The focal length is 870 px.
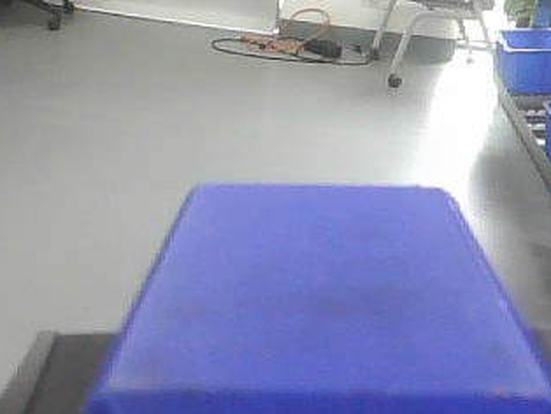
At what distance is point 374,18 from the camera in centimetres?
405.7

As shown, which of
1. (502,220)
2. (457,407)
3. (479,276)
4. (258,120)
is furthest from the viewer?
(258,120)

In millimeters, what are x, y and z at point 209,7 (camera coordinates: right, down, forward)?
(-316, -962, 4156)

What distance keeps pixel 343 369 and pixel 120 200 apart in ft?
7.904

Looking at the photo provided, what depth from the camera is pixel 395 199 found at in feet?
0.349

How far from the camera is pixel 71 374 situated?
0.314 ft

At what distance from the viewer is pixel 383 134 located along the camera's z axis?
3118mm

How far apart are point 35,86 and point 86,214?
1.054 m

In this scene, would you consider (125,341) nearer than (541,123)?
Yes

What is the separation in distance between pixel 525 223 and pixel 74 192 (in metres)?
1.311

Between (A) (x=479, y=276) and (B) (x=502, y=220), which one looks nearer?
(A) (x=479, y=276)

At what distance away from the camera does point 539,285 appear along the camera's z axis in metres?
2.240

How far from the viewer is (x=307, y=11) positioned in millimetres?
4081

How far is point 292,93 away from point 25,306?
1721mm

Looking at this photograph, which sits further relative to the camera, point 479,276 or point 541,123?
point 541,123

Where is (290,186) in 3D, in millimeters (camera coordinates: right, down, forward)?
(2, -3, 113)

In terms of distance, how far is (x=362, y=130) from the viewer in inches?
123.45

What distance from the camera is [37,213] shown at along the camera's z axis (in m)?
2.338

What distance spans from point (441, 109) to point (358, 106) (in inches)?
13.36

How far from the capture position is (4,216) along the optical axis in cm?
230.3

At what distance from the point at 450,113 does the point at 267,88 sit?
731 millimetres

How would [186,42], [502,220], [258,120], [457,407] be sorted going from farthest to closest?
1. [186,42]
2. [258,120]
3. [502,220]
4. [457,407]

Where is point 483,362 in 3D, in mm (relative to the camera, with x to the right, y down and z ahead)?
(18, 13, 75)
